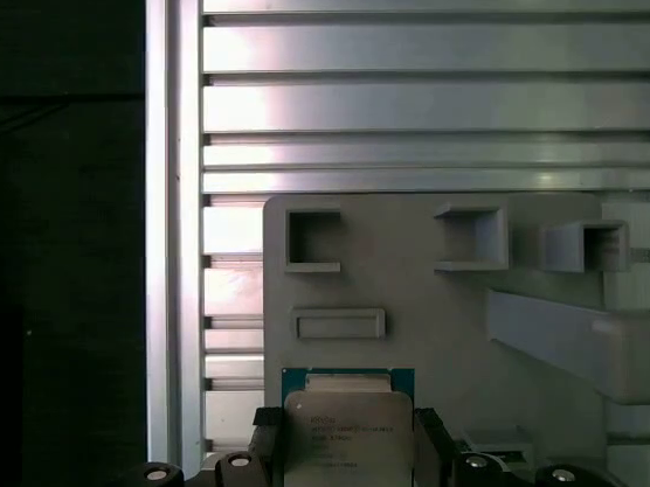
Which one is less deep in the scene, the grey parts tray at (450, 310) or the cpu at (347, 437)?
cpu
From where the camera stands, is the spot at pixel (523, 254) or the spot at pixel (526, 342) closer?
spot at pixel (526, 342)
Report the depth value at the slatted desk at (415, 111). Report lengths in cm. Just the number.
30.5
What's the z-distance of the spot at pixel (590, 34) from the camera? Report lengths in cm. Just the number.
30.7
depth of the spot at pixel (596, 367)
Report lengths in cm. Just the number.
16.8
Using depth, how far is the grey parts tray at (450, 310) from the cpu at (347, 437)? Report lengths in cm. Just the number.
16.9
